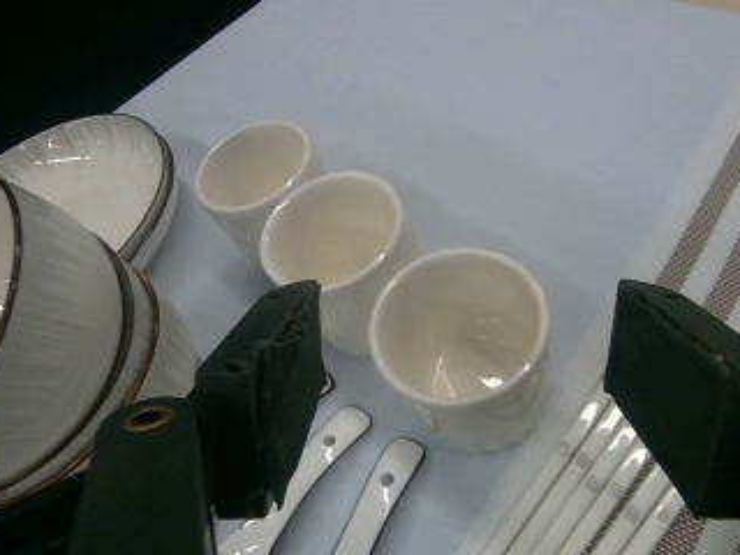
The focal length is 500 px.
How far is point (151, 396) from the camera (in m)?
0.201
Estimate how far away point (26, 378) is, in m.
0.152
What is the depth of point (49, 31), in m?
0.600
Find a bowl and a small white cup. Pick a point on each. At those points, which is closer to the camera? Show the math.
Bowl: pixel (31, 299), depth ≈ 15.2 cm
Small white cup: pixel (459, 322), depth ≈ 22.3 cm
Comparison: 15.2 < 22.3
Closer: bowl
